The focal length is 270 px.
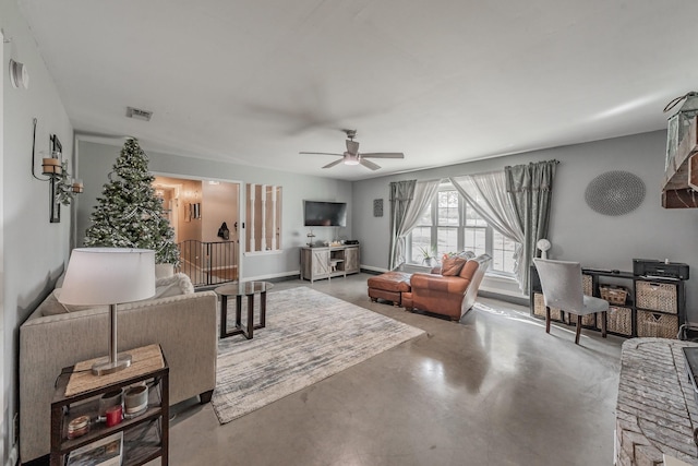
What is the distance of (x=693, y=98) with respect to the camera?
107cm

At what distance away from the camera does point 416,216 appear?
5.96 m

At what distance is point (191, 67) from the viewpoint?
6.97 feet

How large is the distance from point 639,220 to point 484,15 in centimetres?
364

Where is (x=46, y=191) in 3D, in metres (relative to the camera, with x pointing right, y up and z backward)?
(-2.40, 0.33, -2.14)

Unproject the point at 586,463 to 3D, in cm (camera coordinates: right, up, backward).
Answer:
(137, -133, -155)

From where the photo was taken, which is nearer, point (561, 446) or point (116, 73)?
point (561, 446)

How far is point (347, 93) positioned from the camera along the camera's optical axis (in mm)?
2486

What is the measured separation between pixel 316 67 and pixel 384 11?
0.72m

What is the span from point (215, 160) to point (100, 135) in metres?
1.65

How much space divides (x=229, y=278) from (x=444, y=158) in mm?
5647

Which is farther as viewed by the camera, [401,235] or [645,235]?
[401,235]

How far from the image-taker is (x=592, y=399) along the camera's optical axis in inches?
83.4

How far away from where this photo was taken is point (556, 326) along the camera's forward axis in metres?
3.59

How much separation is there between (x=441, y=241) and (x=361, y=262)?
230 cm

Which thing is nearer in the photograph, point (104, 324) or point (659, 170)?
point (104, 324)

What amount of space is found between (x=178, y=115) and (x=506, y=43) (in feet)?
10.7

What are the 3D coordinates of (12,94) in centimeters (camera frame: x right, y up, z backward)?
(-176, 73, -141)

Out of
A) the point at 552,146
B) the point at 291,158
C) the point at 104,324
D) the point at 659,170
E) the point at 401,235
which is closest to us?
the point at 104,324

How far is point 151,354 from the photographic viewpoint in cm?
161

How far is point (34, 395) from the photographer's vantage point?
4.67 feet

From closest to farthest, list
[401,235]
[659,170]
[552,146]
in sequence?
[659,170]
[552,146]
[401,235]

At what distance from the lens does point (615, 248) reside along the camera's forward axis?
3.62 m
